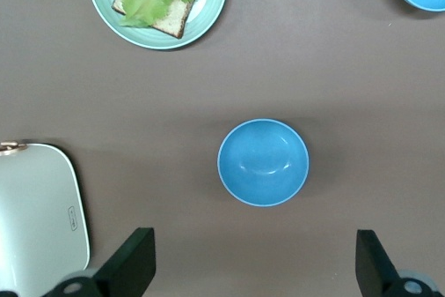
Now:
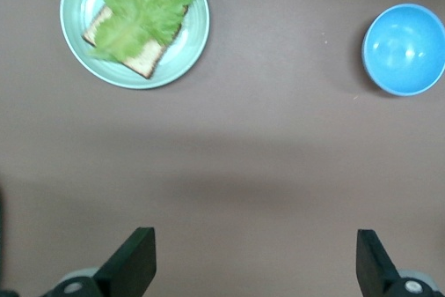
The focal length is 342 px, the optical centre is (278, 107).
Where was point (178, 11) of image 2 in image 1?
out of view
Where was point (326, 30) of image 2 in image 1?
out of view
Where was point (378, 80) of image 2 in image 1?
[412, 1]
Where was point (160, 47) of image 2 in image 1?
[185, 4]
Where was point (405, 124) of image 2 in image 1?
out of view
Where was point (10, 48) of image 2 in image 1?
[53, 30]
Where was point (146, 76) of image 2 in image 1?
[177, 35]
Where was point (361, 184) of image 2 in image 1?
[407, 113]
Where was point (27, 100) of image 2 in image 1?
[78, 76]
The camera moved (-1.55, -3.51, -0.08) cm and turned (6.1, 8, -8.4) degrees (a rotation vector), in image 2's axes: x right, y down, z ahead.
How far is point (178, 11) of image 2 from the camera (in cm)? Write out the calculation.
In image 1: out of view, so can't triangulate
Depth by eye ≈ 48.1 cm
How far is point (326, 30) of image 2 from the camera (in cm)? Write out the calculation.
In image 1: out of view, so can't triangulate
Depth by eye ≈ 53.8 cm
